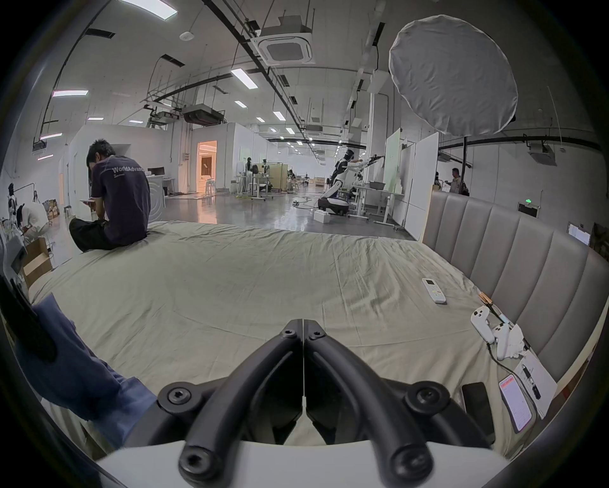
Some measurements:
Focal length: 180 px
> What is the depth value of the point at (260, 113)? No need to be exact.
about 245in
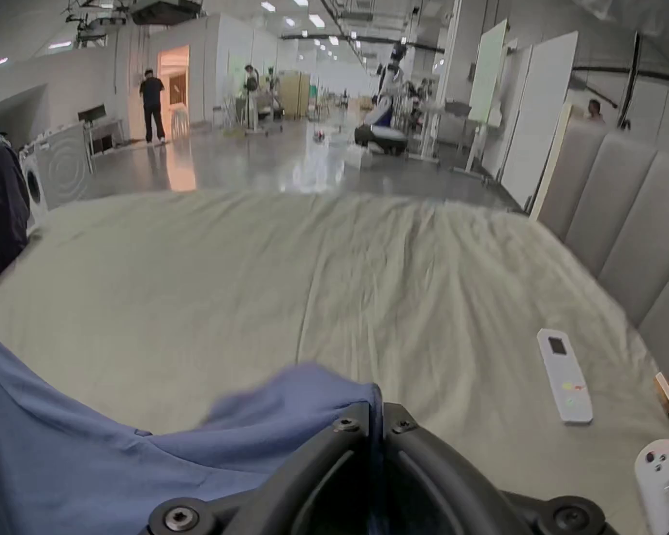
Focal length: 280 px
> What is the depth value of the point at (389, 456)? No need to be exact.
about 3in
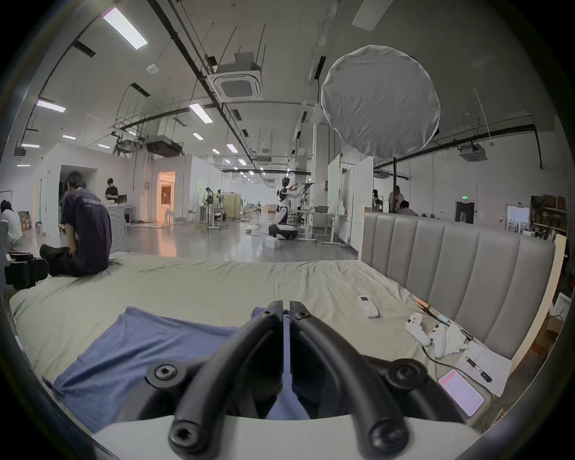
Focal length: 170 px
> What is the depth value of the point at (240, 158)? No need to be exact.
about 289in
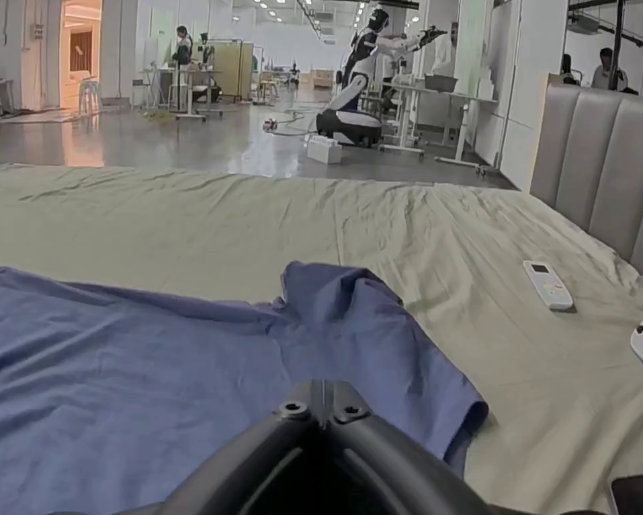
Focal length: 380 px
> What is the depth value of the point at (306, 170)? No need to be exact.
about 119in
